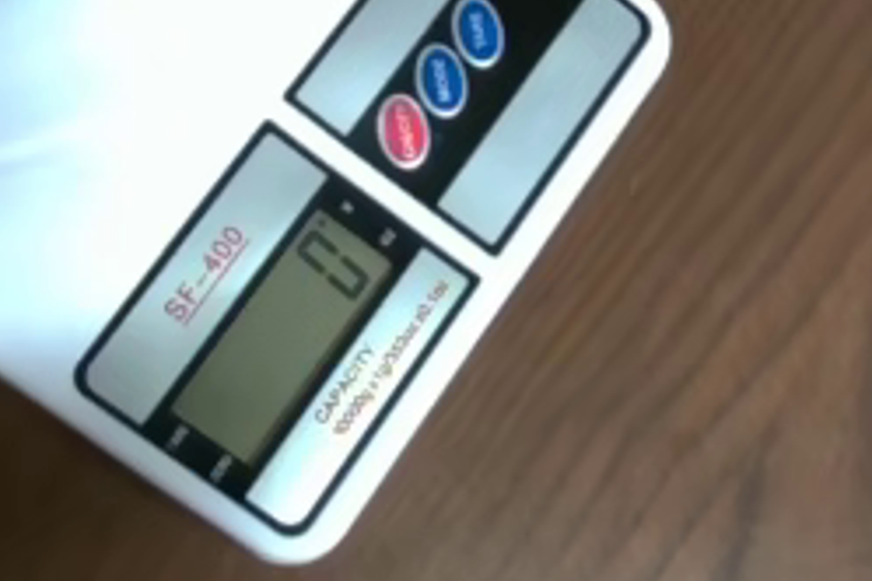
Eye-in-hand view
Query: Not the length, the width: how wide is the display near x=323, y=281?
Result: 0.8 inches.
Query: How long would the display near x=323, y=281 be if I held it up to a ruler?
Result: 2.0 inches.
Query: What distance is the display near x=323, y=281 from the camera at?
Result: 9.2 inches.
